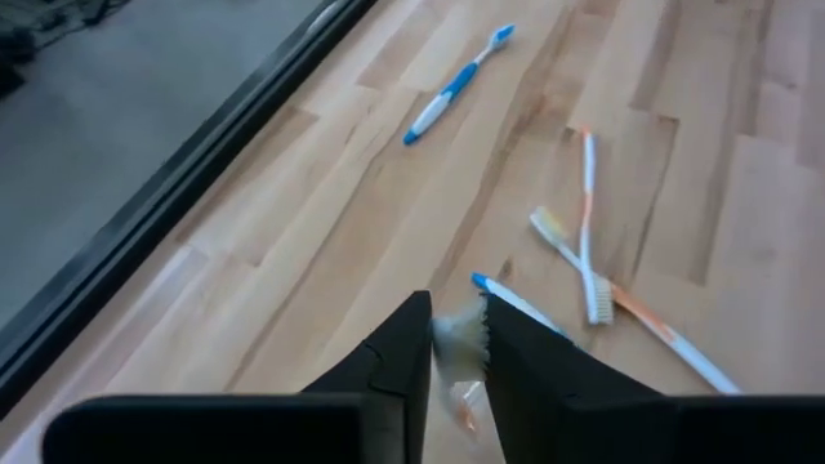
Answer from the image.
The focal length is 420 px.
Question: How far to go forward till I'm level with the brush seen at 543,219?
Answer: around 0.211 metres

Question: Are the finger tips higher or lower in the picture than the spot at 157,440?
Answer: higher

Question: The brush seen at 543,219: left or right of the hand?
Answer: right

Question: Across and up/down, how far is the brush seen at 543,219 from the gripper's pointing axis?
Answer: right 0.087 metres and down 0.043 metres

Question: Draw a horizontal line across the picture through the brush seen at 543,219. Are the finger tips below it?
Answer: yes

